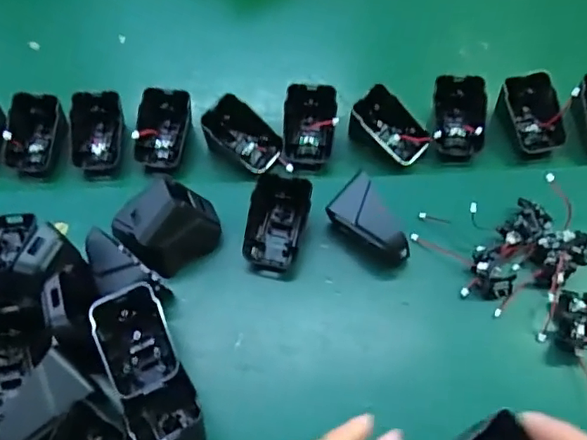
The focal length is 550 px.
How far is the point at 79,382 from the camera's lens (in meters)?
0.346

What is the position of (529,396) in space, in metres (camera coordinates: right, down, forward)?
(0.159, 0.119, 0.373)

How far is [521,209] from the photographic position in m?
0.429

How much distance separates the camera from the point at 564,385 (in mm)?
372

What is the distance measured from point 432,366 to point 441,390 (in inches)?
0.66

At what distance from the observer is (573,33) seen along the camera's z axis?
1.078 meters

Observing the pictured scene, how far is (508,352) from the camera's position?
0.388 m

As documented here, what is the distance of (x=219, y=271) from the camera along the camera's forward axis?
0.428 m

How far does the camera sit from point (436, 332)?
398 millimetres

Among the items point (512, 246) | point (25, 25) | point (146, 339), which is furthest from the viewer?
point (25, 25)

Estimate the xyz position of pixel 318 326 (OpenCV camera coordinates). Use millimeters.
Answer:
(18, 78, 402)

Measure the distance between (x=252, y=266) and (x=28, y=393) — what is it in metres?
0.176

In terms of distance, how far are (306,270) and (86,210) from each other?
19.3 cm

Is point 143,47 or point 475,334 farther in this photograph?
point 143,47

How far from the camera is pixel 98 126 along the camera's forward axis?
485 millimetres

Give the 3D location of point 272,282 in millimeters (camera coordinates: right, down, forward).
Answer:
(-16, 49, 424)

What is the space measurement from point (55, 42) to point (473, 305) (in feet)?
2.373

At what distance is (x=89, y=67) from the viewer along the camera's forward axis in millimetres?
858

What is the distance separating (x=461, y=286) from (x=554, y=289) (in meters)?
0.062

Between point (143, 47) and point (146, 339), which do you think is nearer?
point (146, 339)

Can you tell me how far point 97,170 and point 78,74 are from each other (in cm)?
45.6

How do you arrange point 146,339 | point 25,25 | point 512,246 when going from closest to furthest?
point 146,339
point 512,246
point 25,25
